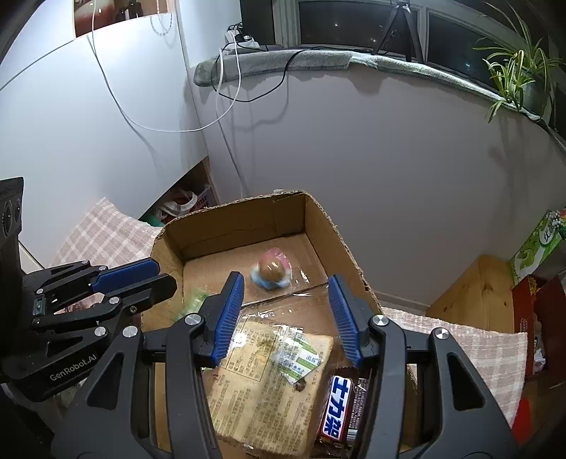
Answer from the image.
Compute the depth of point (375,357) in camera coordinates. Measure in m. approx. 0.06 metres
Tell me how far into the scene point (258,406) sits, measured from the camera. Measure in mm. approx. 107 millimetres
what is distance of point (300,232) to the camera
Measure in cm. approx. 26 centimetres
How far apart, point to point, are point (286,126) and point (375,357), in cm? approx. 52 centimetres
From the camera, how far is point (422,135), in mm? approx. 365 millimetres
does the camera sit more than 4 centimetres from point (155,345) yep
